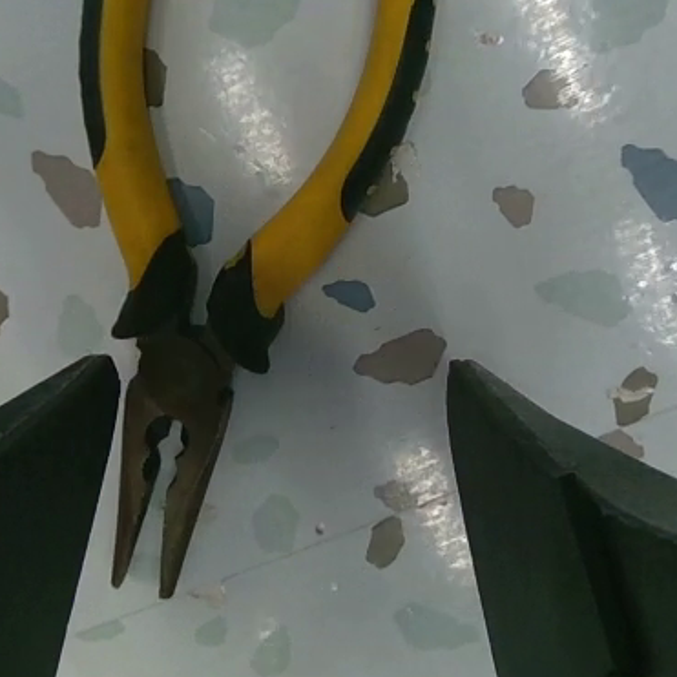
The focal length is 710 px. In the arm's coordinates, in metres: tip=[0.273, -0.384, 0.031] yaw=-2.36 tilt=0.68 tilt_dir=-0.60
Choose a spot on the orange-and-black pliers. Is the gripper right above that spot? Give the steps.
Orange-and-black pliers: at (188, 360)
Going straight down, the gripper lands at: (293, 352)
Offset right in the image ≈ -0.021 m
Offset up in the image ≈ 0.000 m
Image right, in the arm's axes = (cos(yaw), sin(yaw)) = (cos(-2.36), sin(-2.36)) = (-0.710, -0.704)
Image up, in the arm's axes = (-sin(yaw), cos(yaw)) = (0.704, -0.710)
Move = offset right × image right + offset up × image up = -0.021 × (-0.710, -0.704) + 0.000 × (0.704, -0.710) = (0.015, 0.015) m
Target = tip + move = (0.273, -0.384) + (0.015, 0.015) = (0.288, -0.369) m
Distance to move = √(0.015² + 0.015²) = 0.021 m
Lined up (within 0.02 m)? 0.021 ≥ 0.02, so no
